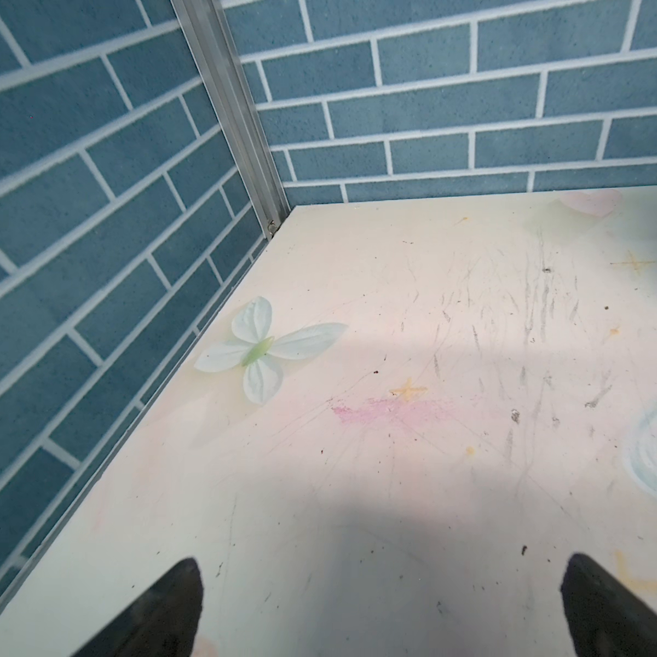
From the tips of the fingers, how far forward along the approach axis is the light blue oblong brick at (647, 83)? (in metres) roughly 0.322 m
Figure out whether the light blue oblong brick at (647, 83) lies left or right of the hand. right
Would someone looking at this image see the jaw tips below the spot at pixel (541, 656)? no
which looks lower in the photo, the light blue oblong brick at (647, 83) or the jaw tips the jaw tips
